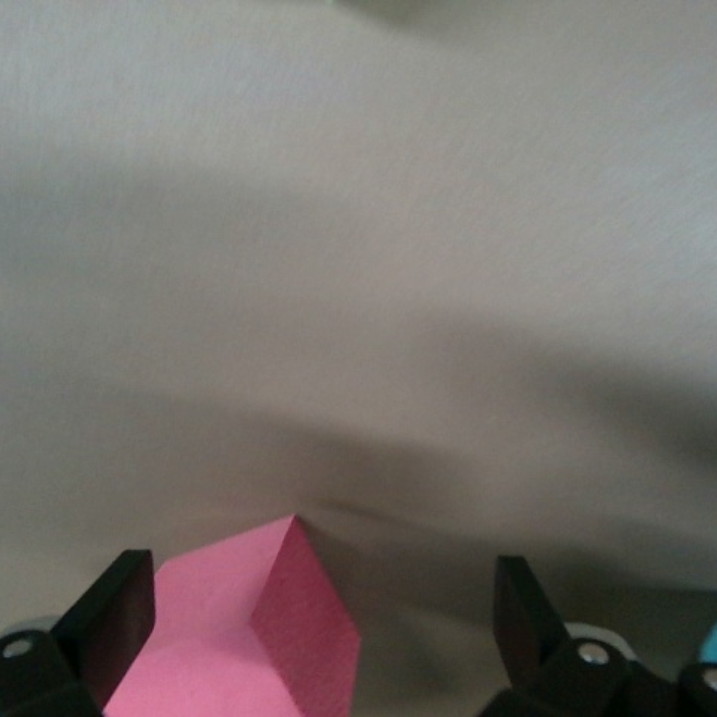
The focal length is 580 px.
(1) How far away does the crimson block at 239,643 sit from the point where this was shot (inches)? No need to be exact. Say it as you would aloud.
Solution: Six inches.
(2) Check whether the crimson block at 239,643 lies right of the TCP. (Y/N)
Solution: N.
